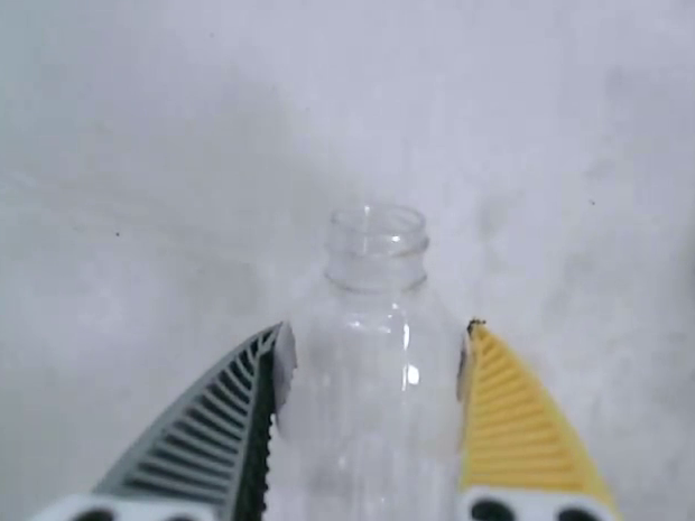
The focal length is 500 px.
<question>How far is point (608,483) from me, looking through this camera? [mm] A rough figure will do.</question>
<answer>164 mm.</answer>
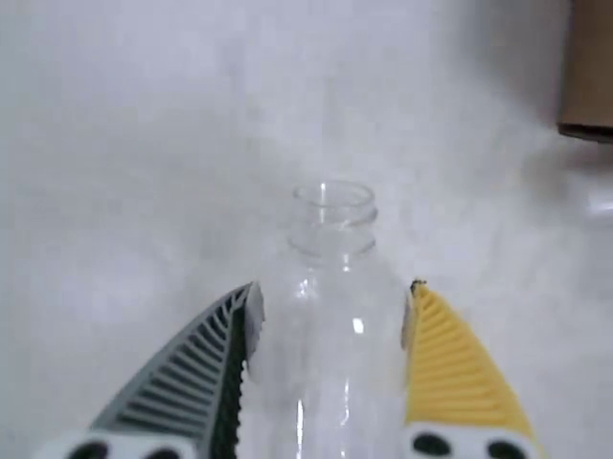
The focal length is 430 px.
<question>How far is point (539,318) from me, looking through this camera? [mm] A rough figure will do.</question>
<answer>158 mm.</answer>
